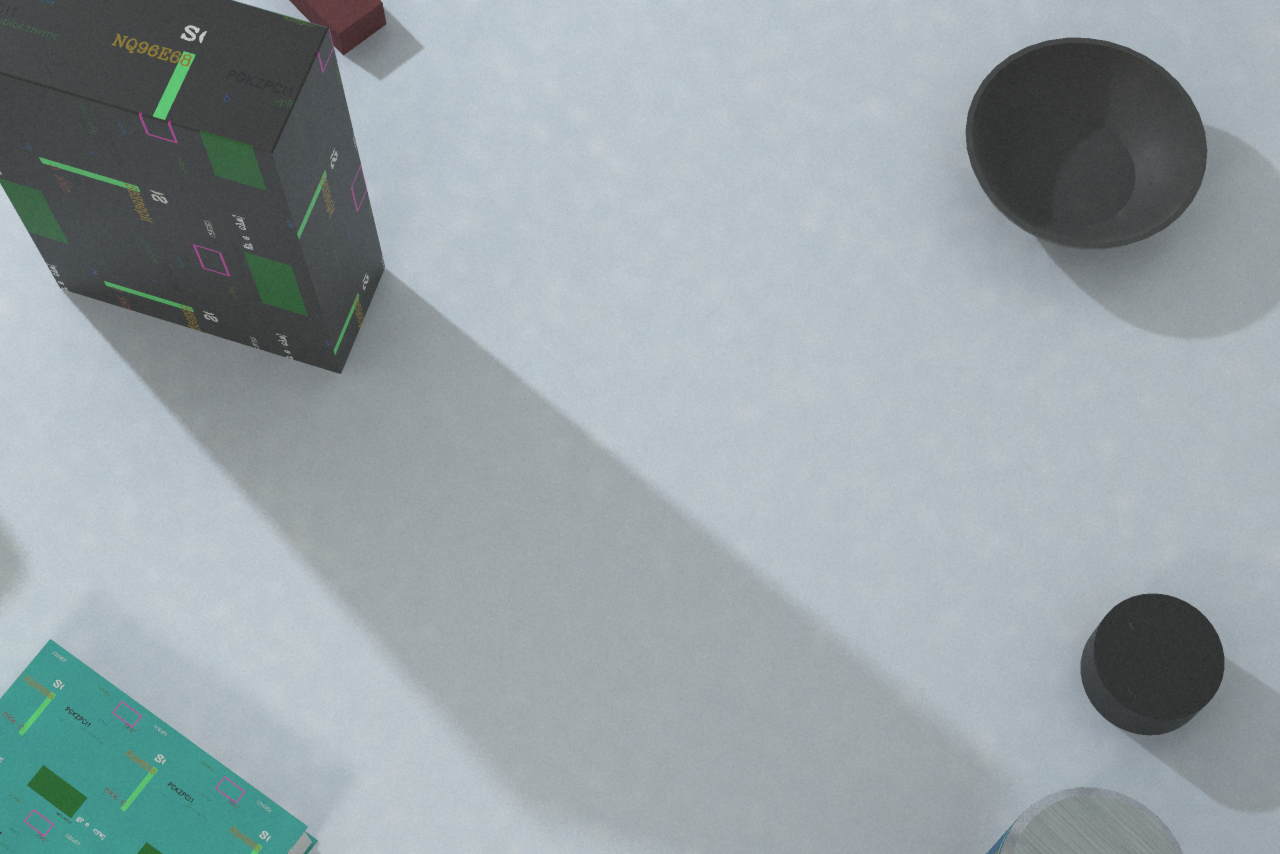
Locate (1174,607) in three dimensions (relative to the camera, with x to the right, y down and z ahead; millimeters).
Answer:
(236, 80, 907)

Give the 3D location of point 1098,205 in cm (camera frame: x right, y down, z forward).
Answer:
(22.6, -10.9, 101.0)

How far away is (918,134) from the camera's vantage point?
102.9cm

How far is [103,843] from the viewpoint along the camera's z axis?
860 mm

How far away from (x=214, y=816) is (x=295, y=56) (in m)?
0.319

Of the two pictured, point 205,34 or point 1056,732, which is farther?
point 1056,732

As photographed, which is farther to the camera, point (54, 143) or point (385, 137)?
point (385, 137)

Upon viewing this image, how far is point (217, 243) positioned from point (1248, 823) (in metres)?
0.515

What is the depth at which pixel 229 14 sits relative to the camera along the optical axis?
31.70 inches

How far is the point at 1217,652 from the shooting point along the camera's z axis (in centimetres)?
89.9

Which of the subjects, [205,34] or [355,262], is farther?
[355,262]

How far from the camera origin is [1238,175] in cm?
102.2

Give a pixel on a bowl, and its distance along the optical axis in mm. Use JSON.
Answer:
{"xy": [1086, 143], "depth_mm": 1024}

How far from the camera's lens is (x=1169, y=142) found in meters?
1.009

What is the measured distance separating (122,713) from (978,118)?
490mm

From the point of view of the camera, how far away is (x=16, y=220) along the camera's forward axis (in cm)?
100.6

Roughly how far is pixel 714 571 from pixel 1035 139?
279 mm

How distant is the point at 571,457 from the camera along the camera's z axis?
962mm
